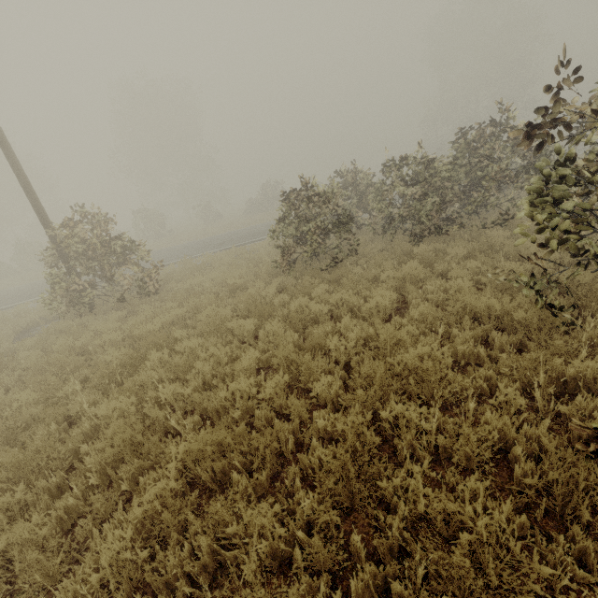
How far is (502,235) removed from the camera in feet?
28.5

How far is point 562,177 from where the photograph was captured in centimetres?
376

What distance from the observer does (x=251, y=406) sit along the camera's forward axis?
4605 millimetres

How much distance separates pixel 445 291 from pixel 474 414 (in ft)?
11.7

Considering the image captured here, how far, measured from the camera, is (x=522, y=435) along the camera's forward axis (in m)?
3.24

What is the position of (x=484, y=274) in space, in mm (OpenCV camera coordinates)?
(4202, -561, 6773)

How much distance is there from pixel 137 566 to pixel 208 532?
2.64ft

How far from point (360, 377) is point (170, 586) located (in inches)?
125

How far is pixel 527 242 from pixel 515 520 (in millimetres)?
7500

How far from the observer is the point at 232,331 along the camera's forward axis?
7312mm

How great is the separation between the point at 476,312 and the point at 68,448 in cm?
709

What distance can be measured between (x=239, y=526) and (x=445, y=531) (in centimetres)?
183

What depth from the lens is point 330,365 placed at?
4.90 m

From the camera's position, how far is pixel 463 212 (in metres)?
11.9

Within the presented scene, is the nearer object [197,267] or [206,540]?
[206,540]

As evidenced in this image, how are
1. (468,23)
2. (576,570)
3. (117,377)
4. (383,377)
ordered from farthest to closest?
(468,23) → (117,377) → (383,377) → (576,570)

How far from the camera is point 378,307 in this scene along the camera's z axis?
6207 millimetres

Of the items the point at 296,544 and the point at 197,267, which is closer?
the point at 296,544

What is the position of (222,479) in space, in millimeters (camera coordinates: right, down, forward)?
(-940, 2231, 3689)

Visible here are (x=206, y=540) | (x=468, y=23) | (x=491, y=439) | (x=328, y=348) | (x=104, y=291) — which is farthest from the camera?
(x=468, y=23)

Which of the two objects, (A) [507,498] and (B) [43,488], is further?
(B) [43,488]
